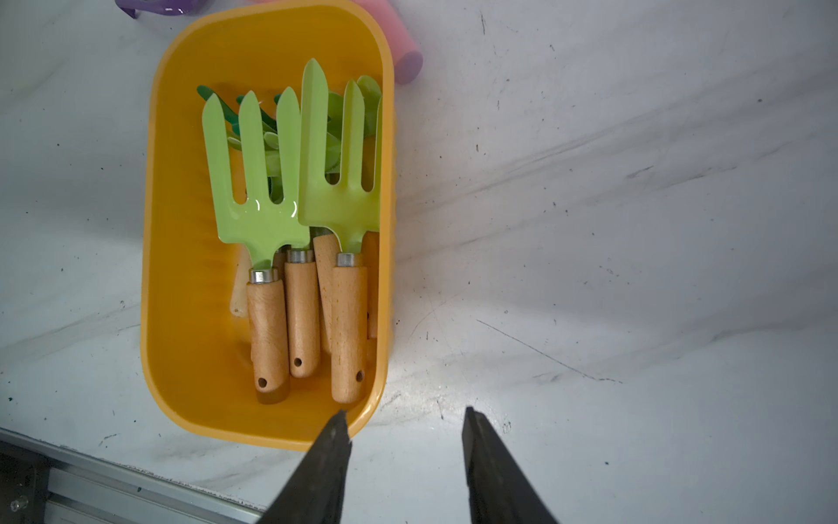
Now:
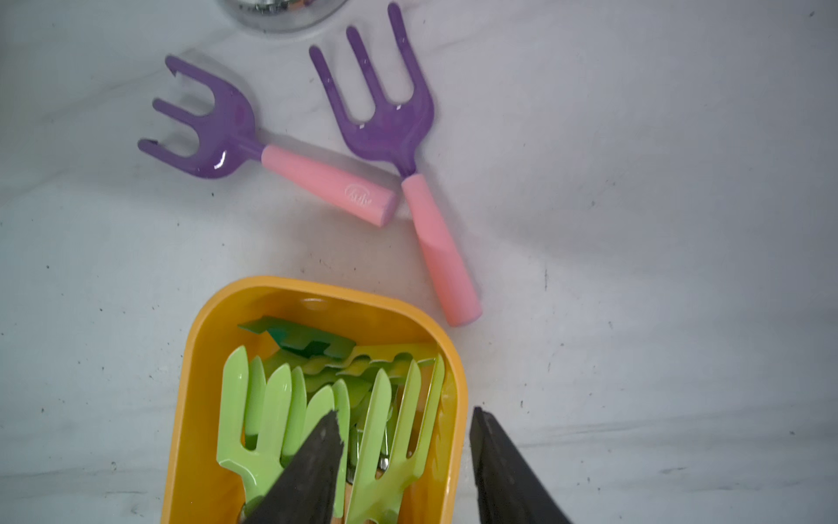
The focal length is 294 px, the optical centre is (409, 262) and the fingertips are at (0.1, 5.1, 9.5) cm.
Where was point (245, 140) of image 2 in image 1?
out of view
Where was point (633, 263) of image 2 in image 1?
out of view
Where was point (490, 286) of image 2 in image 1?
[432, 43]
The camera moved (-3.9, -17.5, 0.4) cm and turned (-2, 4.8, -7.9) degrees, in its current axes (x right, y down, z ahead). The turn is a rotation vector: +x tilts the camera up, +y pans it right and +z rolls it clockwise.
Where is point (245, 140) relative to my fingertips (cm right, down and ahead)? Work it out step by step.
Same point in image 1: out of view, so can't triangulate
Estimated depth ≈ 21.7 cm
Right of the camera ≈ -12.1 cm
Down from the camera ≈ -8.4 cm
Offset = (right, down, depth) − fingertips = (-12.1, -8.4, 21.7) − (0.1, 5.1, 9.5) = (-12.2, -13.5, 12.2) cm
Would the fingertips close on that exact spot? no
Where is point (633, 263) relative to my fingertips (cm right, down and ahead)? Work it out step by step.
Same point in image 1: out of view, so can't triangulate
Estimated depth ≈ 20.5 cm
Right of the camera = (x − centre x) × depth / focal length = (633 − 409) × 20.5 / 294 = 15.6 cm
Down from the camera = (y − centre y) × depth / focal length = (263 − 262) × 20.5 / 294 = 0.1 cm
Offset = (right, down, depth) − fingertips = (15.6, 0.1, 20.5) − (0.1, 5.1, 9.5) = (15.5, -5.0, 11.0) cm
Would the fingertips close on that exact spot? no
